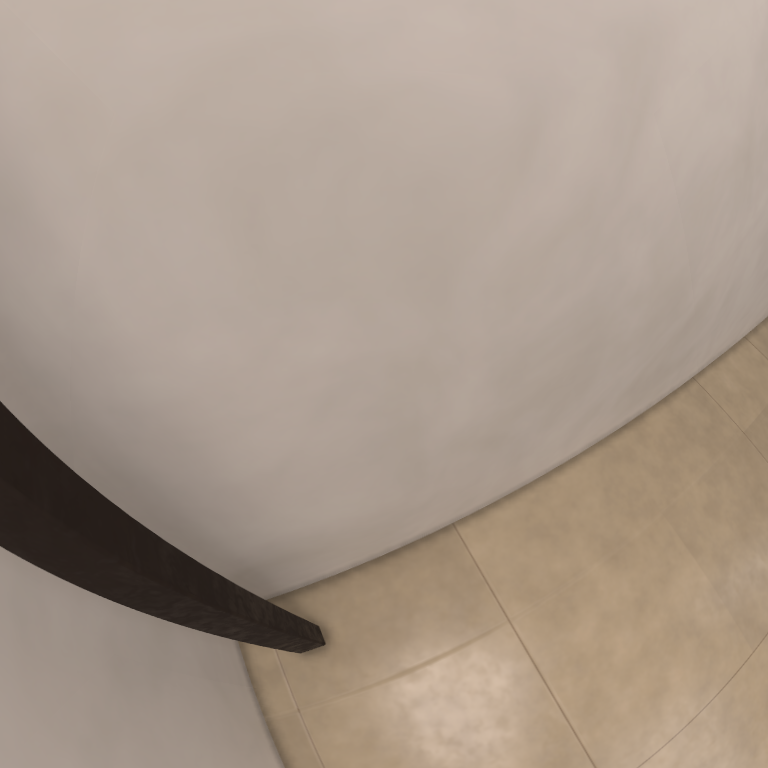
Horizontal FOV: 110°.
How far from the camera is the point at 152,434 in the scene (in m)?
0.42

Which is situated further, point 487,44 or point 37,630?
point 37,630

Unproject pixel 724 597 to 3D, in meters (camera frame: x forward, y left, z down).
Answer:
(0.776, -1.039, 0.651)

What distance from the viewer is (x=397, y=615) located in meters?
0.93

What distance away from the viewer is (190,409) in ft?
1.39

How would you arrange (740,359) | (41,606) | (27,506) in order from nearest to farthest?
(27,506), (41,606), (740,359)

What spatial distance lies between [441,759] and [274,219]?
113.4cm

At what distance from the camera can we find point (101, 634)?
41.4 centimetres

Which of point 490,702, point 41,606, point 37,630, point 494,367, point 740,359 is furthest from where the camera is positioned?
point 740,359

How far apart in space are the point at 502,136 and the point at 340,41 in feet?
0.63

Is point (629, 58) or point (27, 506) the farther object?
point (629, 58)

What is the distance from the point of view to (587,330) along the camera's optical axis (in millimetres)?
666

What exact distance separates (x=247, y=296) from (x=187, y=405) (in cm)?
15.4

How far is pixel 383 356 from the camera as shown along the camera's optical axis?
19.53 inches

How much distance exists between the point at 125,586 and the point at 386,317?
0.41 m

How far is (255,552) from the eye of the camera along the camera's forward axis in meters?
0.74

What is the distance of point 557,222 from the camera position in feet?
1.48

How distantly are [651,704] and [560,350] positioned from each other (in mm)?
993

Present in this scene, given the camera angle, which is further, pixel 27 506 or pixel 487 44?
pixel 487 44

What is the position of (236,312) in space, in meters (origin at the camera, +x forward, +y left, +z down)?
(0.367, 0.144, -0.070)

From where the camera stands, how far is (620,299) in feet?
2.12

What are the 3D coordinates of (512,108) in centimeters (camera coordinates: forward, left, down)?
(31.8, -12.8, -27.5)

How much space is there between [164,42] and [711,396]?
6.131ft
